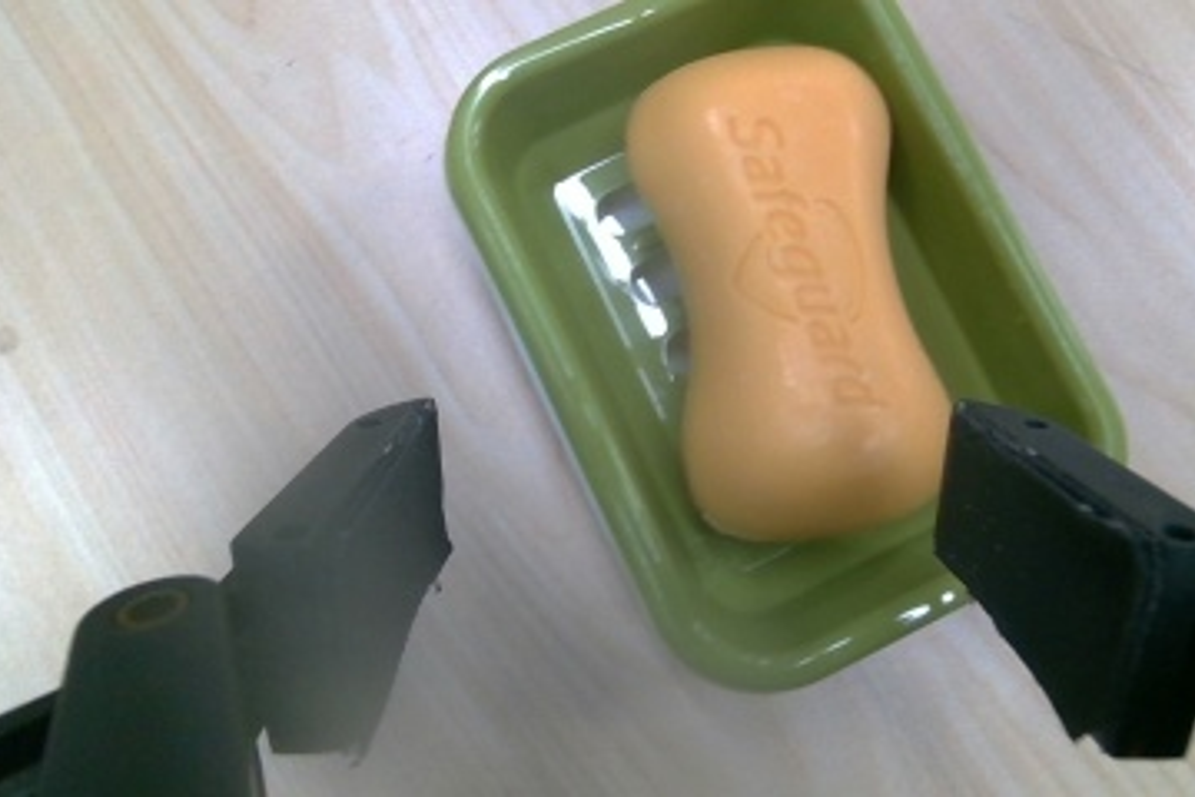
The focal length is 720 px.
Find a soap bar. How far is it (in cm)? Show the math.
Position in the image: (814, 416)
Edge pixels: (746, 52), (834, 532)
Apparent span = sqrt((834 - 746)^2 + (532 - 52)^2) = 488 px
True span ≈ 8.9 cm
Distance = focal length * true span / apparent span = 720 * 8.9 / 488 = 13.1 cm
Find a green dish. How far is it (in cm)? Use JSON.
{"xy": [771, 612], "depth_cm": 14.2}
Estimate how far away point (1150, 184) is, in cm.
17.2
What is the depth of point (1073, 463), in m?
0.08
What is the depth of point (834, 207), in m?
0.13
